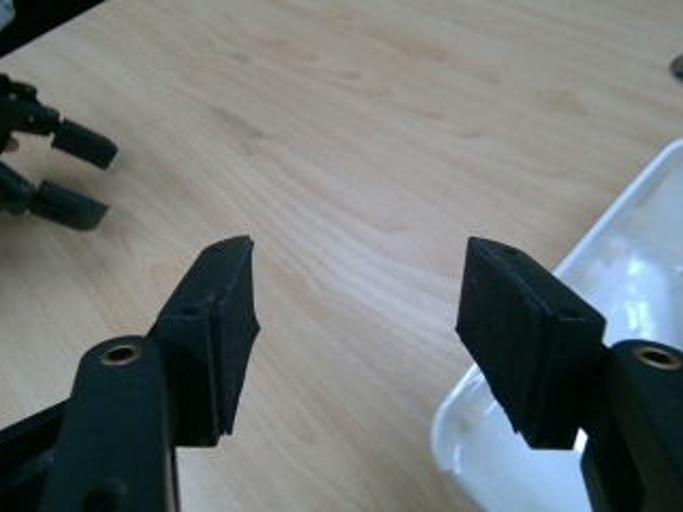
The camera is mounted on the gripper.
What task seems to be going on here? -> A robot seems to be working at a wooden table near a white container, but the exact task isn't clear.
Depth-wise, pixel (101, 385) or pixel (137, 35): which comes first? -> pixel (101, 385)
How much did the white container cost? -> Can't tell from the photo.
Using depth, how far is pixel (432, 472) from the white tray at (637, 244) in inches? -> 6.6 inches
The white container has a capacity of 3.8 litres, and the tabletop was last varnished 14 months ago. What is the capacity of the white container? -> 3.8 litres
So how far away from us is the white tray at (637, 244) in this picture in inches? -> 10.3 inches
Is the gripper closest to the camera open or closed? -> It is open, with a wide gap between its two jaws.
